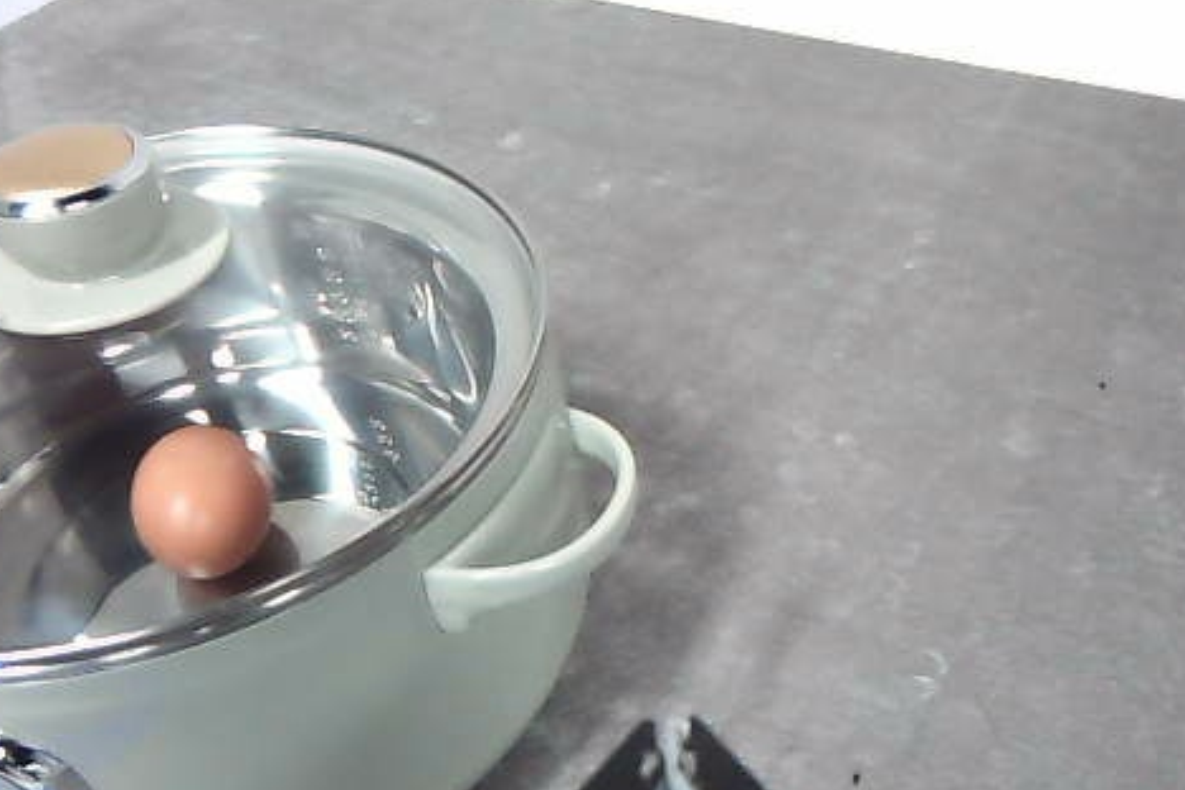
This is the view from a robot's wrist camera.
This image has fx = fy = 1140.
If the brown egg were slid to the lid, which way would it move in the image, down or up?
up
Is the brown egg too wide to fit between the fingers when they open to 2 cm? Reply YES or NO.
YES
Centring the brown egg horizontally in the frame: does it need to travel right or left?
right
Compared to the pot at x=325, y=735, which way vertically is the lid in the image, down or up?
up
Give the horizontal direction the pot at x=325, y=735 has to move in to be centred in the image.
right
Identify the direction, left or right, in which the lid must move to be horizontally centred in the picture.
right
